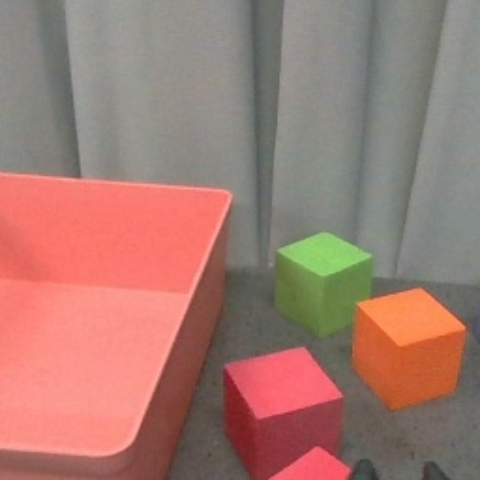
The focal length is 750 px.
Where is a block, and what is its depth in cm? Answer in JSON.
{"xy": [409, 340], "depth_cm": 52.9}
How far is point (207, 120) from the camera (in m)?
0.668
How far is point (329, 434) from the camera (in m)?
0.487
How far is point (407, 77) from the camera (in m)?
0.649
